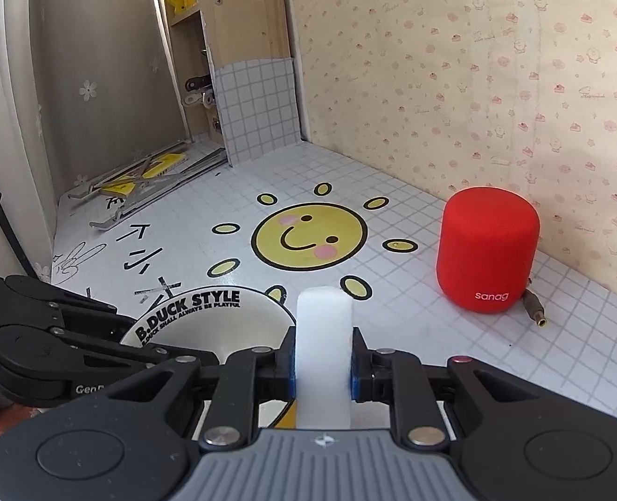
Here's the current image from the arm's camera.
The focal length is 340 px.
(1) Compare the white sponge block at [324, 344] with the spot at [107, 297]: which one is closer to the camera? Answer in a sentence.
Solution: The white sponge block at [324, 344] is the nearer one.
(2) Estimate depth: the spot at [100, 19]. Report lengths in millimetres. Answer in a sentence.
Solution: The depth is 417 mm.
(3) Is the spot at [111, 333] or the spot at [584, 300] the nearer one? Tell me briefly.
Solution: the spot at [111, 333]
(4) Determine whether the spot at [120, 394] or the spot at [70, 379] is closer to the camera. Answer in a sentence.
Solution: The nearer one is the spot at [120, 394].
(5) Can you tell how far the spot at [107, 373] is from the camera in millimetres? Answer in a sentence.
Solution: The spot at [107, 373] sits about 130 mm away.
